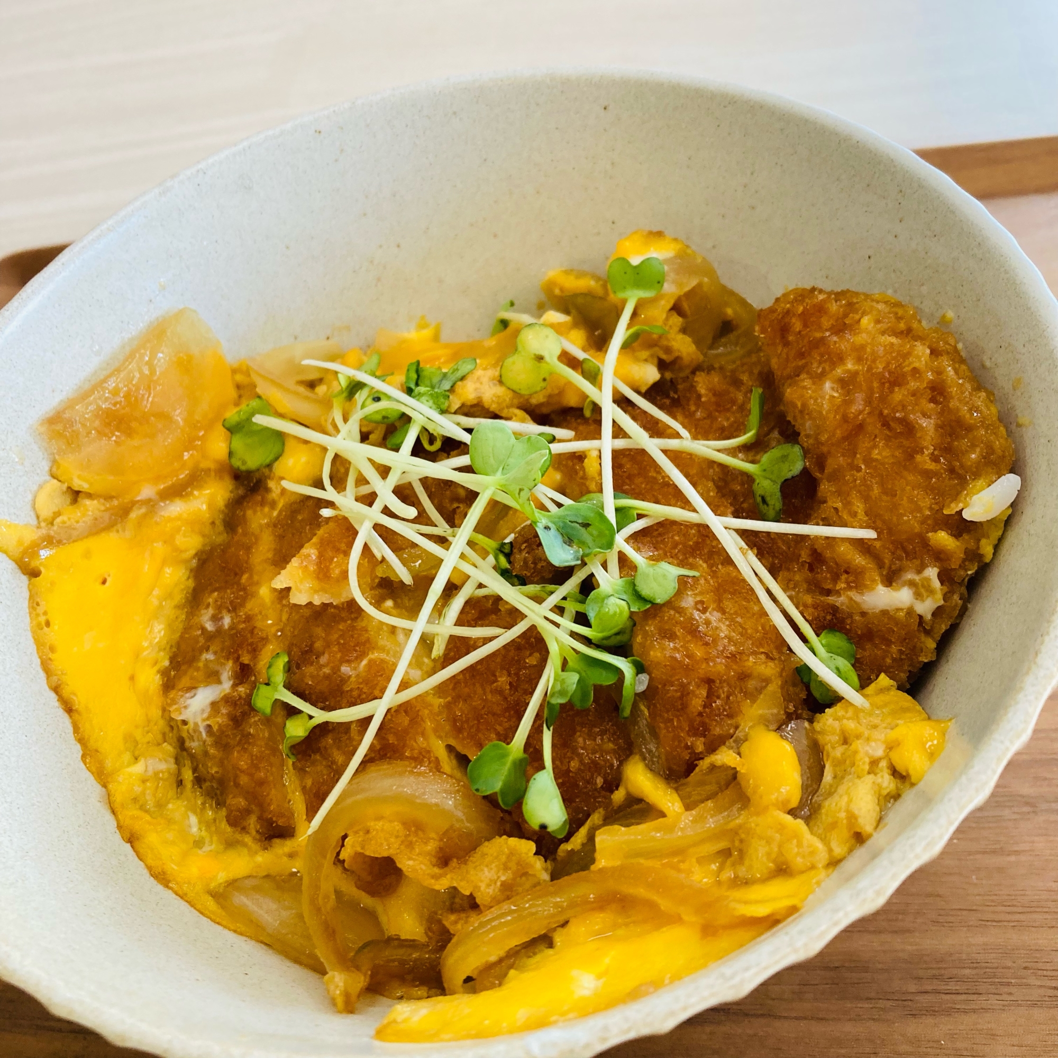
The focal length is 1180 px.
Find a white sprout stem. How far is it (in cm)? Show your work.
Position in the image: (719, 534)
Edges: (561, 363), (862, 705)
Size in pixels = sqrt((862 - 561)^2 + (705 - 363)^2) = 456 px
Physical size ≈ 6.0 cm
Depth = focal length * physical size / size in pixels = 1180 * 6.0 / 456 = 15.5 cm
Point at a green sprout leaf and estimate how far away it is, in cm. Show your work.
Position in the image: (282, 694)
Edges: (268, 658), (296, 758)
Size in pixels = sqrt((296 - 268)^2 + (758 - 658)^2) = 104 px
Physical size ≈ 1.4 cm
Depth = focal length * physical size / size in pixels = 1180 * 1.4 / 104 = 15.9 cm
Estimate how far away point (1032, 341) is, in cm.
15.0
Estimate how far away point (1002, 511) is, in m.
0.15
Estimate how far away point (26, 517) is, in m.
0.17
